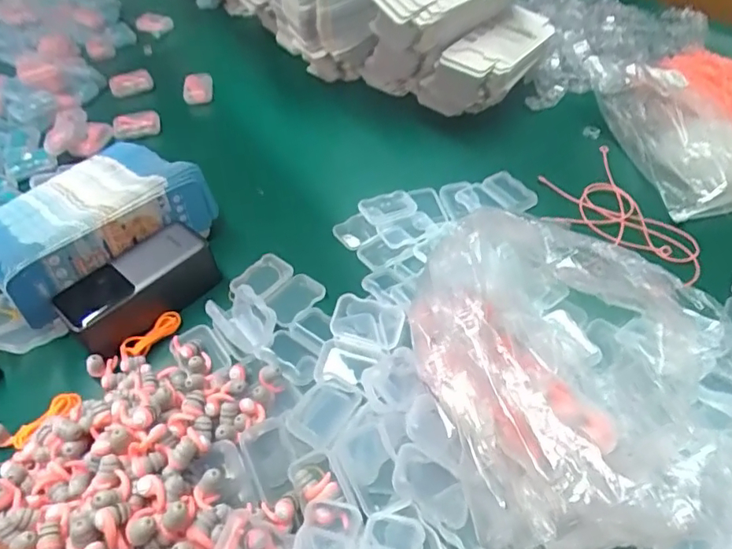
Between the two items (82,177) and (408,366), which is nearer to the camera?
(408,366)

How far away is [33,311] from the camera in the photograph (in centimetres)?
46.3

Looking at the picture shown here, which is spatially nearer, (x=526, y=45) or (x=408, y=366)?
(x=408, y=366)

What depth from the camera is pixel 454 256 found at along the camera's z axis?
0.368m

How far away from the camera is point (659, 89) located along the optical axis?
0.592m

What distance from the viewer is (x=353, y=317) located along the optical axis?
45.5cm

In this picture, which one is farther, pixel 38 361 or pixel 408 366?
pixel 38 361

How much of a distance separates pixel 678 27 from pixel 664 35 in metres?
0.029

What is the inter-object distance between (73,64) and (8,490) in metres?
0.707

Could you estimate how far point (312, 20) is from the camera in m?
0.642

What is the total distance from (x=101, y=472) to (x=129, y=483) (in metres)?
0.018

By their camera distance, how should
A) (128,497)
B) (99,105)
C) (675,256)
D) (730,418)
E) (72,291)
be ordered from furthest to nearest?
1. (99,105)
2. (675,256)
3. (72,291)
4. (730,418)
5. (128,497)

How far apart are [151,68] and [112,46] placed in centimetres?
12.3

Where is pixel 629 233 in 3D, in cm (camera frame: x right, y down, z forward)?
(25.6, -4.0, 53.7)

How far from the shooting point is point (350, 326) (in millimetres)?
457

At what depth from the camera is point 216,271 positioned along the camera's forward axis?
520 millimetres

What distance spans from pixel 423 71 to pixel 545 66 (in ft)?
0.555

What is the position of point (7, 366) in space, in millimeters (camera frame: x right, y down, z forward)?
(-306, 78, 471)

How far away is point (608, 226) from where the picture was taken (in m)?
0.542

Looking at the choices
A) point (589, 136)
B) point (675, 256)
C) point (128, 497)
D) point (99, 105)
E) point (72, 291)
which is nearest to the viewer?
point (128, 497)

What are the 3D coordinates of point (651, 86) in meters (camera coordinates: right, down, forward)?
(0.307, -0.202, 0.594)

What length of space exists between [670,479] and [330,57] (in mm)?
579

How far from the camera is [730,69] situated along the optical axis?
663mm
